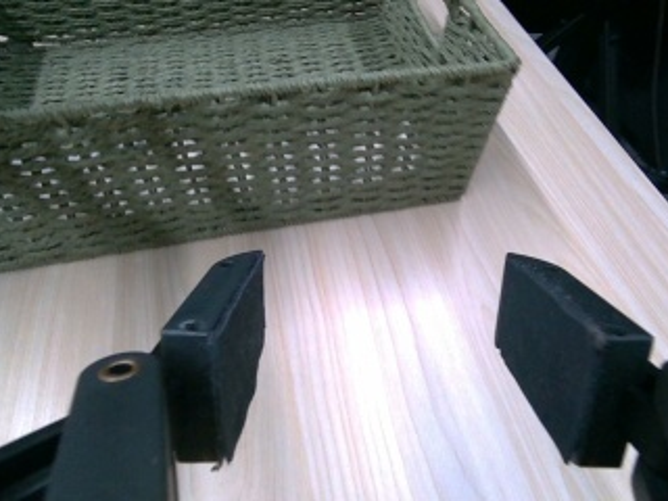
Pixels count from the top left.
Distance from camera to point (468, 82): does it exceed 42 cm? -> no
Which of point (330, 207) and point (625, 416) is at the greater distance from the camera? -> point (330, 207)
As seen in the photo, which lies farther from the camera: point (278, 78) or point (522, 420)? -> point (278, 78)
